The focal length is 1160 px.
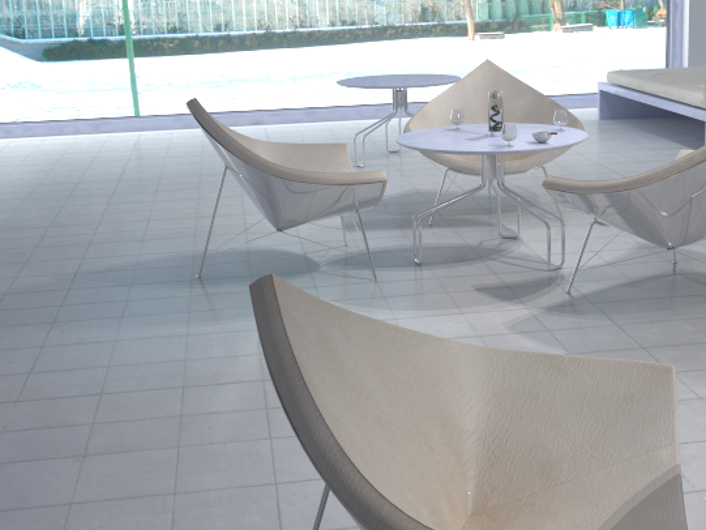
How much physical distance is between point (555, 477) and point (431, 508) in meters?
0.28

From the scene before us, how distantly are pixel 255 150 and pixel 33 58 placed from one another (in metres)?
6.49

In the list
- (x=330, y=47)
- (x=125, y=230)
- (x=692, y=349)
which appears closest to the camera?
(x=692, y=349)

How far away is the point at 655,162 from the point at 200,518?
16.9 feet

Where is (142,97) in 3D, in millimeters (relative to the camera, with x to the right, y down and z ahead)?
(-2015, -1614, 11183)

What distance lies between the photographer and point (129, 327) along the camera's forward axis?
169 inches

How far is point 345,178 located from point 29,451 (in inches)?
69.6

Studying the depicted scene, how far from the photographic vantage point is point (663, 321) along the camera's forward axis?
160 inches

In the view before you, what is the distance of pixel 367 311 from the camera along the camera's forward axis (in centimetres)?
435

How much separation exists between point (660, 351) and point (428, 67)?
8.00 metres

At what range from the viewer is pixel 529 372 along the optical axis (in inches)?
91.2

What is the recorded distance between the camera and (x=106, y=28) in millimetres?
10988

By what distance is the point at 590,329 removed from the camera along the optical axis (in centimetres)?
401

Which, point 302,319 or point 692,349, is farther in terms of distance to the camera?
point 692,349

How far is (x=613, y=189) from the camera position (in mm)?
4044

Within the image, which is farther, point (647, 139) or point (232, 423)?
point (647, 139)

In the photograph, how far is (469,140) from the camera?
4.85 m

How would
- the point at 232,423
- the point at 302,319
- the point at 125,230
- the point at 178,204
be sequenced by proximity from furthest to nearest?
the point at 178,204 → the point at 125,230 → the point at 232,423 → the point at 302,319

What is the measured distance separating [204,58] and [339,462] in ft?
32.3

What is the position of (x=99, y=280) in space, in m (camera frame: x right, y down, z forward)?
(-1.07, 0.06, 4.98)

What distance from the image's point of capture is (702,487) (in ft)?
9.16

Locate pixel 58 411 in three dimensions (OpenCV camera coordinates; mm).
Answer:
(-873, 434, 3500)

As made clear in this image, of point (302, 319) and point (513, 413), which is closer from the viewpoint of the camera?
point (302, 319)
